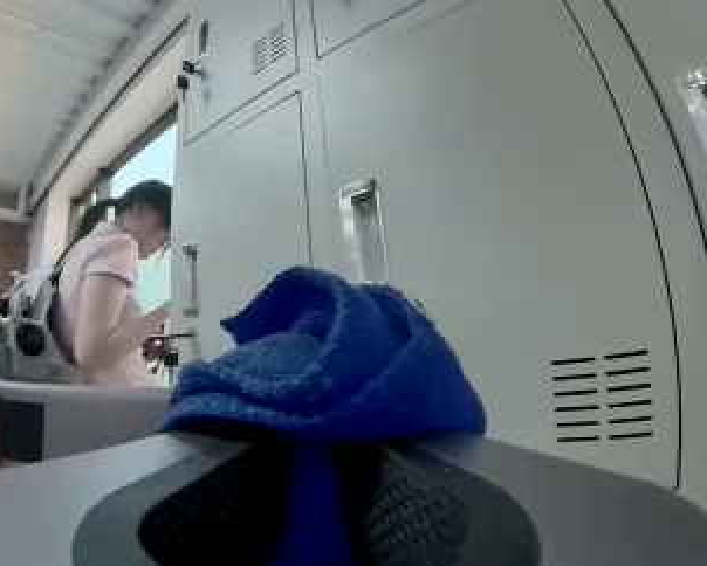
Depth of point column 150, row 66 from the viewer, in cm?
166.1 cm, roughly.
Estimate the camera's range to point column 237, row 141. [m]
Point column 237, row 141 sits about 0.440 m away.
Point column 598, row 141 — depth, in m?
It's roughly 0.221 m from the lens.
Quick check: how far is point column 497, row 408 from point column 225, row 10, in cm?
approx 70.6 cm
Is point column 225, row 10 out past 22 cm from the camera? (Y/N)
Y
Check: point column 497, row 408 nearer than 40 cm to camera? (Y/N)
Y
